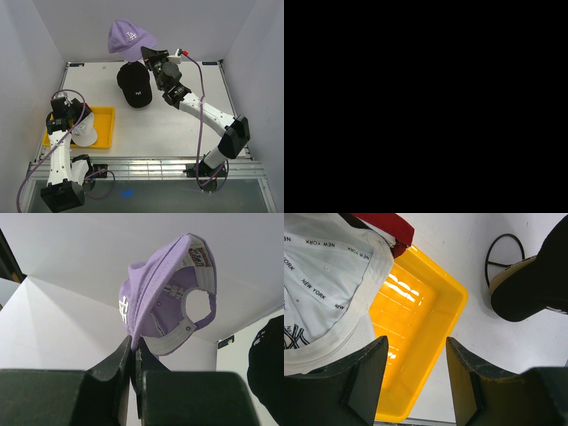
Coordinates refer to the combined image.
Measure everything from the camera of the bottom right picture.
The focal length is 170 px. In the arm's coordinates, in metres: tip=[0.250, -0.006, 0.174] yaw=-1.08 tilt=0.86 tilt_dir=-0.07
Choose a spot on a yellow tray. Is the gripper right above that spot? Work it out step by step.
Yellow tray: pixel (430, 323)
Going straight down, the gripper lands at: (371, 317)
Error right in the image: about 0.109 m
Error up in the image: about -0.021 m
Image right, in the arm's axes = (cos(yaw), sin(yaw)) = (cos(-1.08), sin(-1.08)) = (0.471, -0.882)
Image up, in the arm's axes = (-sin(yaw), cos(yaw)) = (0.882, 0.471)
Move = error right * image right + error up * image up = 0.109 * (0.471, -0.882) + (-0.021) * (0.882, 0.471) = (0.033, -0.106) m
Goal = tip + move = (0.250, -0.006) + (0.033, -0.106) = (0.283, -0.112) m
Length of the move = sqrt(0.033^2 + (-0.106)^2) = 0.111 m
Lined up (within 0.02 m)? 0.111 >= 0.02, so no
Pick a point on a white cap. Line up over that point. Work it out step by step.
White cap: pixel (324, 279)
Going straight down, the gripper lands at: (371, 317)
Error right in the image: about -0.059 m
Error up in the image: about 0.054 m
Image right, in the arm's axes = (cos(yaw), sin(yaw)) = (cos(-1.08), sin(-1.08)) = (0.471, -0.882)
Image up, in the arm's axes = (-sin(yaw), cos(yaw)) = (0.882, 0.471)
Move = error right * image right + error up * image up = -0.059 * (0.471, -0.882) + 0.054 * (0.882, 0.471) = (0.020, 0.077) m
Goal = tip + move = (0.250, -0.006) + (0.020, 0.077) = (0.270, 0.071) m
Length of the move = sqrt(0.020^2 + 0.077^2) = 0.080 m
Lined up to begin with (within 0.02 m)? 0.080 >= 0.02, so no
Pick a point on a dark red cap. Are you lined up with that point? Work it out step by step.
Dark red cap: pixel (388, 224)
Going straight down, the gripper lands at: (371, 317)
Error right in the image: about -0.014 m, ignoring height (the point only appears right of the landing spot because of the viewpoint)
Error up in the image: about 0.096 m
Image right, in the arm's axes = (cos(yaw), sin(yaw)) = (cos(-1.08), sin(-1.08)) = (0.471, -0.882)
Image up, in the arm's axes = (-sin(yaw), cos(yaw)) = (0.882, 0.471)
Move = error right * image right + error up * image up = -0.014 * (0.471, -0.882) + 0.096 * (0.882, 0.471) = (0.078, 0.058) m
Goal = tip + move = (0.250, -0.006) + (0.078, 0.058) = (0.328, 0.052) m
Length of the move = sqrt(0.078^2 + 0.058^2) = 0.097 m
Lined up (within 0.02 m)? 0.097 >= 0.02, so no
